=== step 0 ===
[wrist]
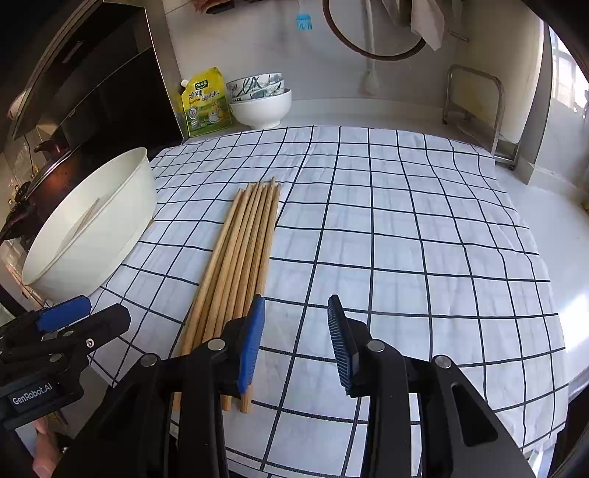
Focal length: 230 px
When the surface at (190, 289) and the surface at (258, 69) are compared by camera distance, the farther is the surface at (258, 69).
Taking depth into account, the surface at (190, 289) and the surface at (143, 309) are 5.6 centimetres apart.
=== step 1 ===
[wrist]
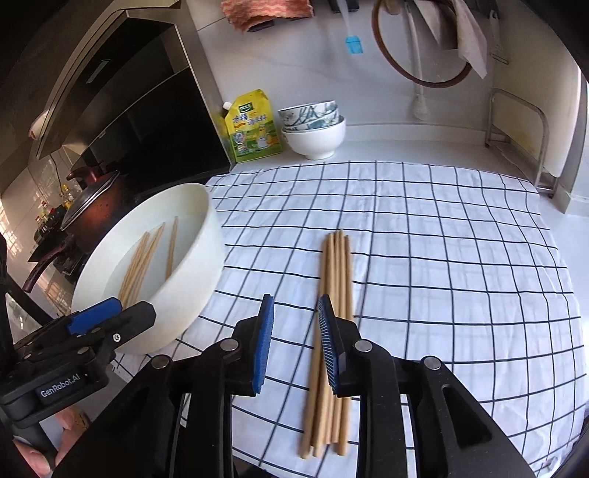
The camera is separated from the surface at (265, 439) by 14.0 centimetres.
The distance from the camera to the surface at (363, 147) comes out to 45.4 centimetres.
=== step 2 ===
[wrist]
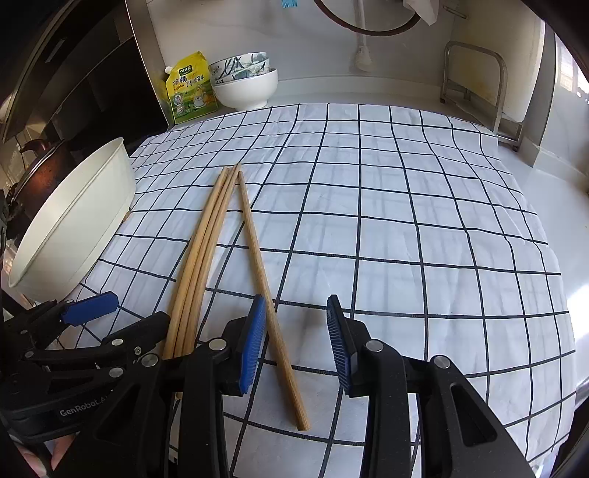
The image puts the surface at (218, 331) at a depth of 13.3 centimetres.
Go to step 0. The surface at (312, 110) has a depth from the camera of 46.6 centimetres.
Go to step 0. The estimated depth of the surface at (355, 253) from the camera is 18.8 centimetres.
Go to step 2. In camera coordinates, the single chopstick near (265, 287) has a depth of 14.7 centimetres.
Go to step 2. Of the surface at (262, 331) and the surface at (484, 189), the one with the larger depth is the surface at (484, 189).
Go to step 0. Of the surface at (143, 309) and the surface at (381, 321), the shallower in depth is the surface at (381, 321).
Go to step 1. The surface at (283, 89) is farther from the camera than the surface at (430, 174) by 12.5 centimetres.
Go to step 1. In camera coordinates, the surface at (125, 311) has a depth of 11.0 centimetres.
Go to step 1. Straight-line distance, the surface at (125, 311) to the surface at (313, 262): 20.3 centimetres.
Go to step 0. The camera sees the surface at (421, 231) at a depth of 19.4 centimetres.
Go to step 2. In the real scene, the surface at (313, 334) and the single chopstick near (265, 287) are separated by 4.5 centimetres, point to point.
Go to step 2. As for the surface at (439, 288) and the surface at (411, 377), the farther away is the surface at (439, 288).
